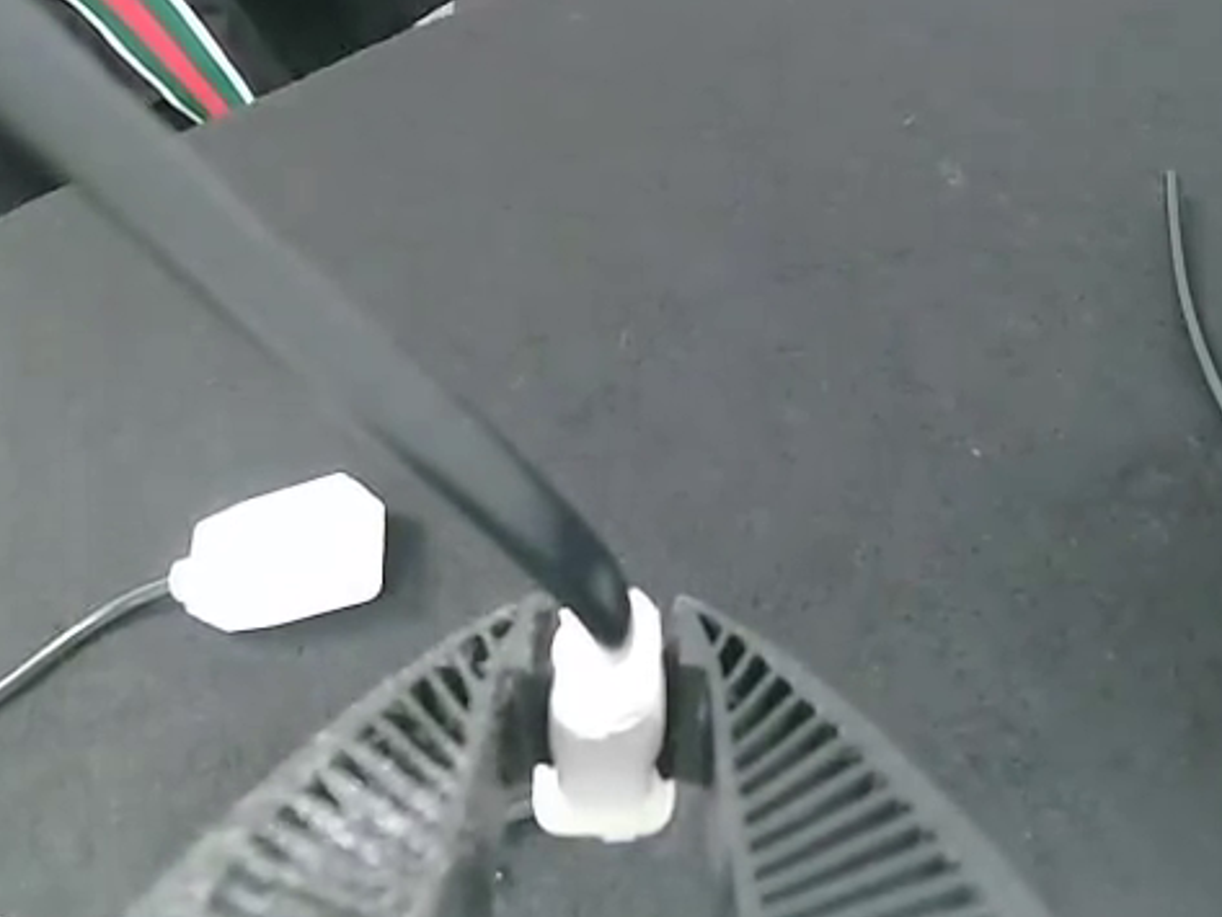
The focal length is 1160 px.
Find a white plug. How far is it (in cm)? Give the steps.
Pixel: (605, 745)
Edges: (548, 714), (665, 714)
Span in the image = 665 − 548 = 117 px
Actual span ≈ 1.2 cm
Distance = focal length × actual span / span in the image = 1160 × 1.2 / 117 = 11.9 cm
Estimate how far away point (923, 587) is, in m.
0.259
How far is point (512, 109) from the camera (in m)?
0.371
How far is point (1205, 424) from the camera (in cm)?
26.1
